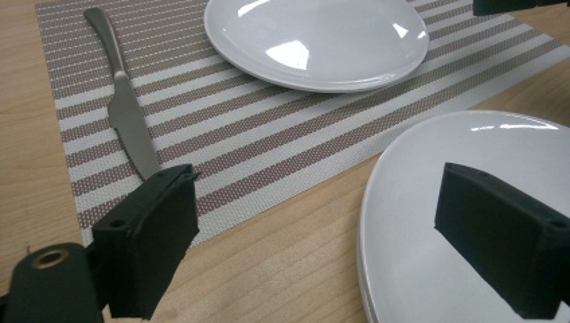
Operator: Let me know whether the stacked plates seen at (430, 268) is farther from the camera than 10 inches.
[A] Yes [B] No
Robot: B
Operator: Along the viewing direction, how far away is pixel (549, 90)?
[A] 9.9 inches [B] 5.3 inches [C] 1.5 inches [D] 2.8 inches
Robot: A
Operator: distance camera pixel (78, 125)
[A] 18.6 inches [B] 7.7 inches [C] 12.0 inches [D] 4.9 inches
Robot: B
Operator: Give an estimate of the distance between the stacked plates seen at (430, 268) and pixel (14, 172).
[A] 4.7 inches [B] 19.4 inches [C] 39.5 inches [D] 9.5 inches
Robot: D
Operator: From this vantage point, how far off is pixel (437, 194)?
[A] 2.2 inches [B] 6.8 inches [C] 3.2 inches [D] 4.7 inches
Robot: B
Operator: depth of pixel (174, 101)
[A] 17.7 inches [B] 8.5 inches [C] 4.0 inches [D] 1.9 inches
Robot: B
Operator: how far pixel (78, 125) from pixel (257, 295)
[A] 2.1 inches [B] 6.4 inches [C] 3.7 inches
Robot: B
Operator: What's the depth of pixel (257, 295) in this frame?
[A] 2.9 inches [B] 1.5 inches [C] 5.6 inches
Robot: C
